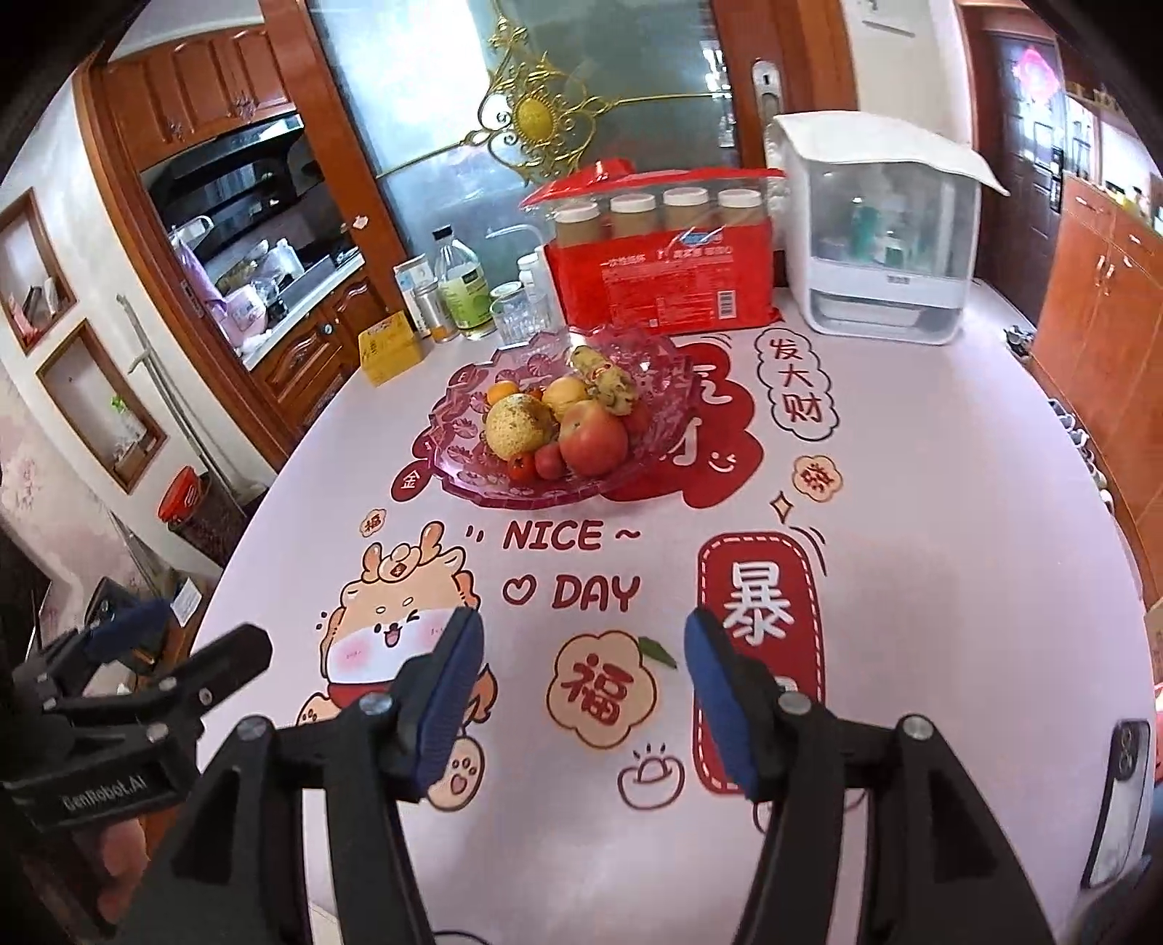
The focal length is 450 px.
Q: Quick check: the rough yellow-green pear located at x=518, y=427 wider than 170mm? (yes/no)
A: no
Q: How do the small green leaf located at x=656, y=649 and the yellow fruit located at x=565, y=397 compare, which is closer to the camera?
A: small green leaf
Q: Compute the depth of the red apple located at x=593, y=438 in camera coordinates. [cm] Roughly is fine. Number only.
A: 38
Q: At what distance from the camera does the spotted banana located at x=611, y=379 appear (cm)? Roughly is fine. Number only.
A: 38
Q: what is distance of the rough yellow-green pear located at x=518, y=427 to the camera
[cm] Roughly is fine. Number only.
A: 41
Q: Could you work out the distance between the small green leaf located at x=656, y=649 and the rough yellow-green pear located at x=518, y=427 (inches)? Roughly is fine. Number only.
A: 9
